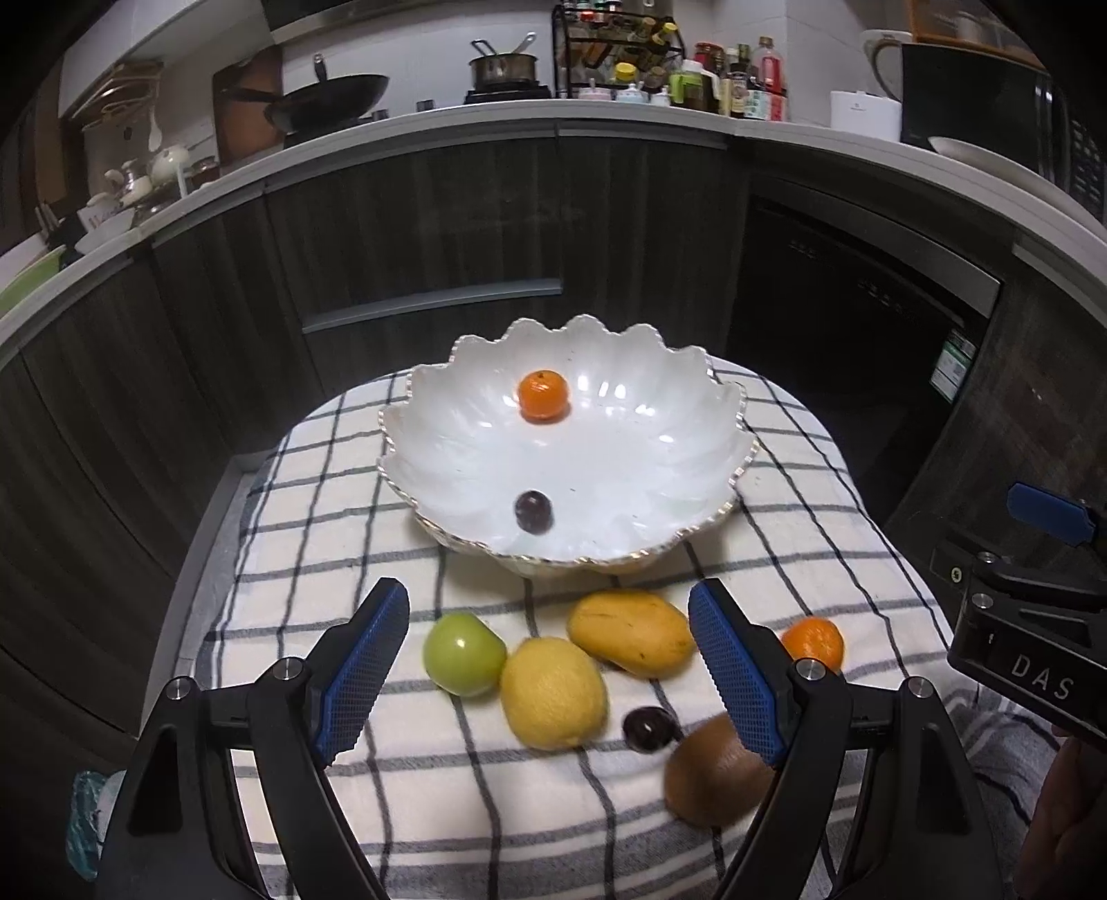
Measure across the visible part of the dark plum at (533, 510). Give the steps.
Real size ≈ 3.3 cm
Edges: (530, 490), (537, 535)
Apparent size = √((537 − 530)² + (535 − 490)²) = 46 px
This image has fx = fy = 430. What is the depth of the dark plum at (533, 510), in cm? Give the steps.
Distance = focal length × real size / apparent size = 430 × 3.3 / 46 = 30.8 cm
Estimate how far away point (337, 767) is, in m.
0.183
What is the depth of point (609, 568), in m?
0.234
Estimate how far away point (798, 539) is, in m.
0.293
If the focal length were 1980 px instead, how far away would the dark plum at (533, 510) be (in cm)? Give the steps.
Distance = focal length × real size / apparent size = 1980 × 3.3 / 46 = 142.0 cm
